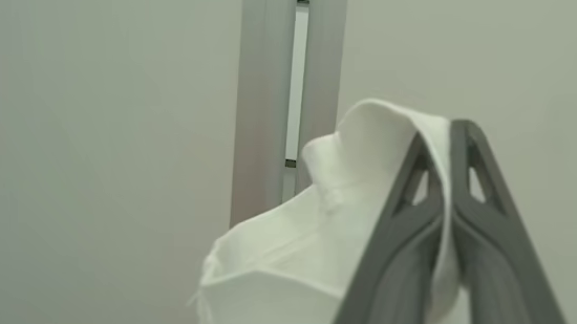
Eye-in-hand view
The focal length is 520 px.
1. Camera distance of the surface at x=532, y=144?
Approximately 36.0 centimeters.
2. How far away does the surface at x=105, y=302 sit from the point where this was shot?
Approximately 50.7 centimeters.
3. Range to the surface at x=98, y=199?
Approximately 48.2 centimeters.
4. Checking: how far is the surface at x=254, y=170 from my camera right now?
Approximately 43.7 centimeters.
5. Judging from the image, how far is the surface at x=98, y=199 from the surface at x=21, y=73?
Approximately 11.7 centimeters.
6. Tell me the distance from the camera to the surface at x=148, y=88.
Approximately 44.2 centimeters.
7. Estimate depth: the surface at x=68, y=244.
Approximately 50.0 centimeters.
